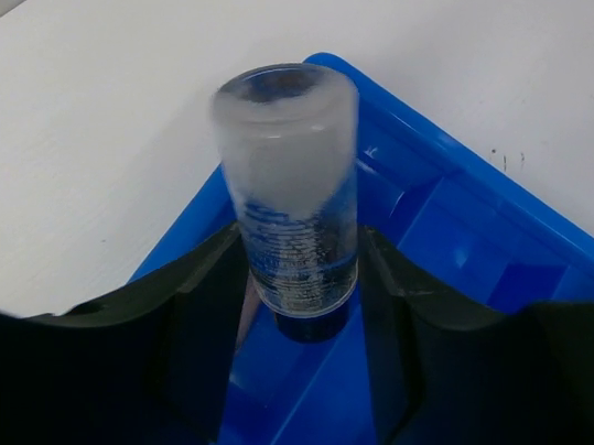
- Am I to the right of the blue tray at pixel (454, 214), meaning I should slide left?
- no
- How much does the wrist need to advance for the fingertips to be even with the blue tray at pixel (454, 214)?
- 7.1 centimeters
